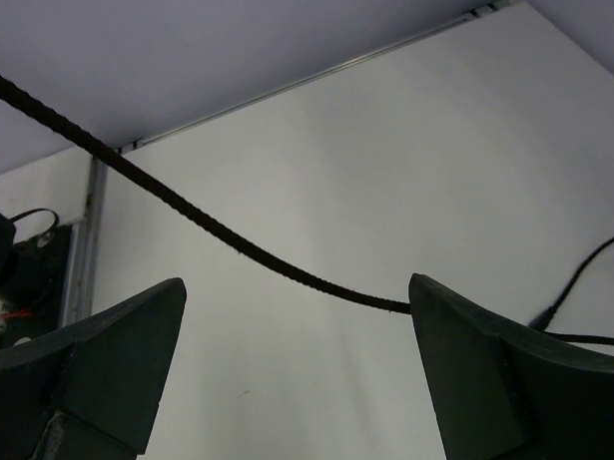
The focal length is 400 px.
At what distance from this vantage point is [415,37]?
0.630 metres

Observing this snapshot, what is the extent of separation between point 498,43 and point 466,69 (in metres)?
0.065

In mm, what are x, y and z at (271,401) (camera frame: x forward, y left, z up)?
(372, 34, -163)

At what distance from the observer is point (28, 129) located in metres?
0.653

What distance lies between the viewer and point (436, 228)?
422 mm

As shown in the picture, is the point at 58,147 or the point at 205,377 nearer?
the point at 205,377

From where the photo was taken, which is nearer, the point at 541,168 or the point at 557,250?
the point at 557,250

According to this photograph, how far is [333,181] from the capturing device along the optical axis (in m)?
0.498

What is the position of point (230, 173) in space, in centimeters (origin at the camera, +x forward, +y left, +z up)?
(55.9, 10.9, 8.0)

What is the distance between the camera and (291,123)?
581 millimetres

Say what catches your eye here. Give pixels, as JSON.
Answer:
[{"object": "thin black cable", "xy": [240, 248]}]

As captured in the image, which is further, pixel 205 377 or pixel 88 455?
pixel 205 377

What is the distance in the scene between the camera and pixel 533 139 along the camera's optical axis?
1.470ft

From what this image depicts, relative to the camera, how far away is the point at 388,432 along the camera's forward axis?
1.083 feet

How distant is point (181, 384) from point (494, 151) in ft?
1.419

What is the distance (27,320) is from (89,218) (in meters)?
0.163

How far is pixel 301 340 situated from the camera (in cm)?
39.6

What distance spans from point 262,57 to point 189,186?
24.4 cm
